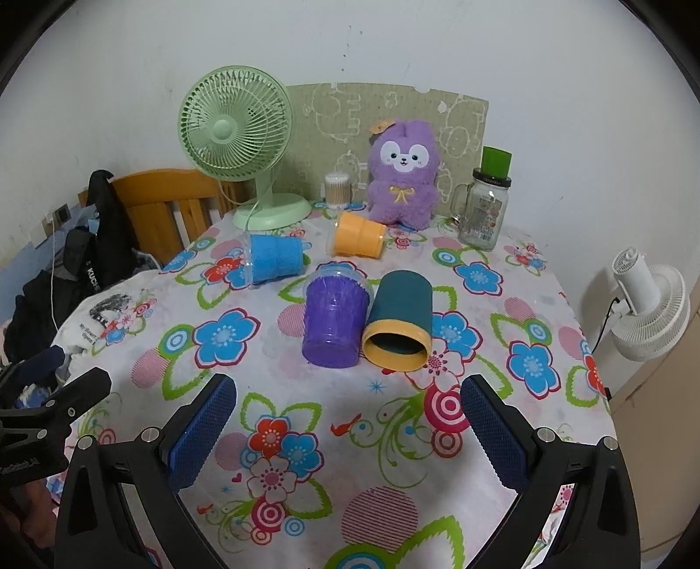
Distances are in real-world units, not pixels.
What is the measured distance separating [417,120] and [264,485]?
61.1cm

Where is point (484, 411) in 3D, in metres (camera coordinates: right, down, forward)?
(0.050, 0.041, 0.085)

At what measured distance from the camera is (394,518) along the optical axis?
15.4 cm

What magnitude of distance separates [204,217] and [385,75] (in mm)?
607

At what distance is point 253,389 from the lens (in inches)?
9.67

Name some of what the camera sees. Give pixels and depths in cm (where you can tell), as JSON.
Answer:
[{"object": "flowered tablecloth", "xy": [350, 438], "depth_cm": 21.0}, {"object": "orange cup", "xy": [358, 234], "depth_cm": 38.5}, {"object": "green desk fan", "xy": [239, 145], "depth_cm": 35.9}, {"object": "white fan", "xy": [648, 307]}, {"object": "blue cup", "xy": [276, 259], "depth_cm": 34.6}, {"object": "purple cup", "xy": [334, 320], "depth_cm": 24.7}]

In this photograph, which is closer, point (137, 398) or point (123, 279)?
point (137, 398)

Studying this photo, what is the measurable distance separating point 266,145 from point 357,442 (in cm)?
43.6

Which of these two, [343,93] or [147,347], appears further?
[343,93]

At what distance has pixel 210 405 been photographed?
8.2 cm

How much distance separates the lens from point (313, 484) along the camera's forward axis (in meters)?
0.177

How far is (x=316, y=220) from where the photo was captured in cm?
53.3

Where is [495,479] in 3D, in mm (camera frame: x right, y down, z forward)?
(127, 155, 169)

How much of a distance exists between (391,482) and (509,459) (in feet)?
0.499

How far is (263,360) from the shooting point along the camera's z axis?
273mm

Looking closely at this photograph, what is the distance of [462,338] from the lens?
0.295 meters

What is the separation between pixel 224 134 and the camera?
1.106ft

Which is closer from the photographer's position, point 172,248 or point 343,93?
point 343,93
